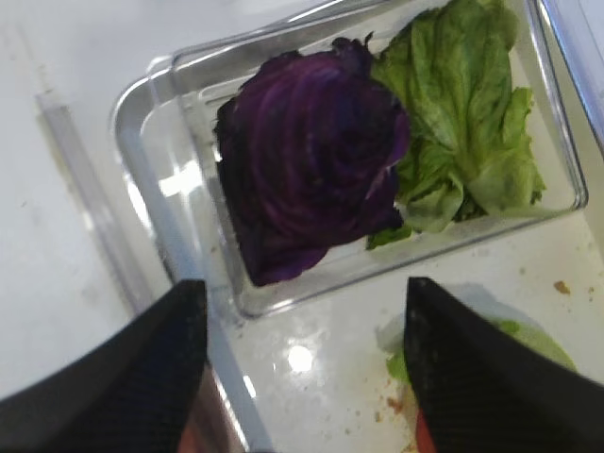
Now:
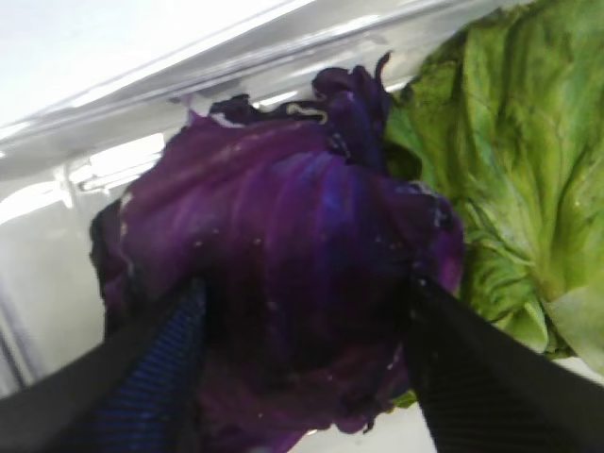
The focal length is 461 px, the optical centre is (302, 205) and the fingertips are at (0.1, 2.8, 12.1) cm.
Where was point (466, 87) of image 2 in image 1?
[413, 51]
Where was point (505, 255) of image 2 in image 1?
[437, 145]
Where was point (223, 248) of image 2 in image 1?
[285, 115]
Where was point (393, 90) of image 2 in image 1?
[374, 53]
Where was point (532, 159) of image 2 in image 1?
[449, 90]
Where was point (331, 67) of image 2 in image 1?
[341, 37]
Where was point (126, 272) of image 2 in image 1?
[235, 131]
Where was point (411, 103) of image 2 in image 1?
[385, 63]
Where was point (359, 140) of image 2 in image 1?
[355, 71]
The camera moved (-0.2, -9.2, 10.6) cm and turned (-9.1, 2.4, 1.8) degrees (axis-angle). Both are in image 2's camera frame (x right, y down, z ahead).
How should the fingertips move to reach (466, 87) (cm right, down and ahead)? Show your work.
Same point in image 1: (413, 51)
Lens distortion: small
With the camera's turn undone = (413, 51) rotated by (9.1, -2.4, -1.8) degrees = (393, -37)
Shift in y = -37 - 87 = -124 px
Pixels from centre = -37 - 205 = -242 px
Depth = (focal length * move down - pixels from centre * move ahead) / shift = (461 * (-9.2) - (-242) * 10.6) / (-124) = (-4241.2 - (-2565.2)) / (-124) = -1676 / (-124) = 13.5 cm
Right of the camera = (x - centre x) * depth / focal length = (466 - 302) * 13.5 / 461 = 4.8 cm
Down from the camera = (y - centre y) * depth / focal length = (87 - 205) * 13.5 / 461 = -3.5 cm
From the fingertips = (right, down, depth) - fingertips = (4.8, -3.5, 13.5) - (0.1, 2.8, 12.1) = (4.7, -6.3, 1.4) cm
Between the fingers? no
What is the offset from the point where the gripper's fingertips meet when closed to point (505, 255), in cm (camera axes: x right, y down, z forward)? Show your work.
Same point in image 1: (437, 145)
Lens distortion: small
With the camera's turn undone = (437, 145) rotated by (9.1, -2.4, -1.8) degrees = (417, 65)
Shift in y = 65 - 255 = -190 px
Pixels from centre = 65 - 205 = -140 px
Depth = (focal length * move down - pixels from centre * move ahead) / shift = (461 * (-9.2) - (-140) * 10.6) / (-190) = (-4241.2 - (-1484)) / (-190) = -2757.2 / (-190) = 14.5 cm
Right of the camera = (x - centre x) * depth / focal length = (505 - 302) * 14.5 / 461 = 6.4 cm
Down from the camera = (y - centre y) * depth / focal length = (255 - 205) * 14.5 / 461 = 1.6 cm
From the fingertips = (right, down, depth) - fingertips = (6.4, 1.6, 14.5) - (0.1, 2.8, 12.1) = (6.3, -1.2, 2.4) cm
Between the fingers? no
